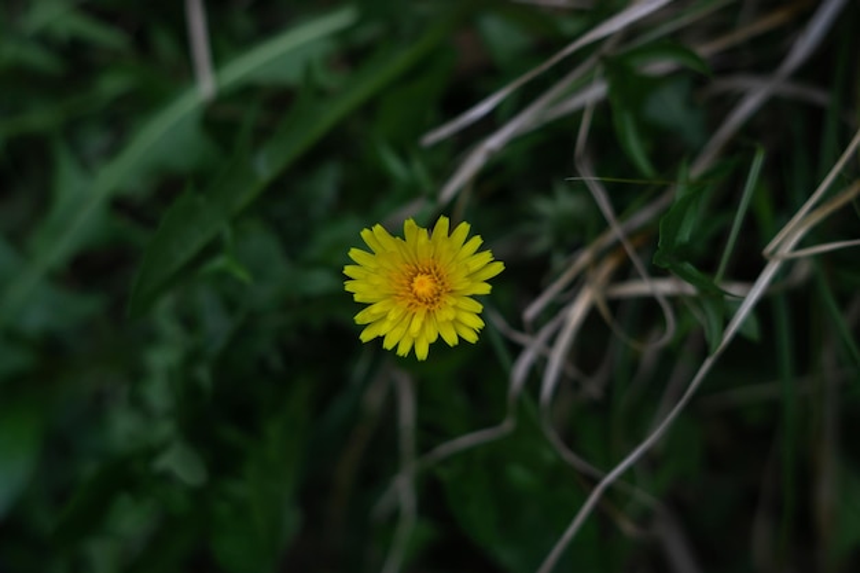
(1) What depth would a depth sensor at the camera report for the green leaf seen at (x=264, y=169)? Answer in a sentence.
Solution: In this image, the depth of the green leaf seen at (x=264, y=169) is roughly 31.7 centimeters.
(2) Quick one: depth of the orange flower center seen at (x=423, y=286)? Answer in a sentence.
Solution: Seen from the camera, the orange flower center seen at (x=423, y=286) lies at a depth of 24.1 centimeters.
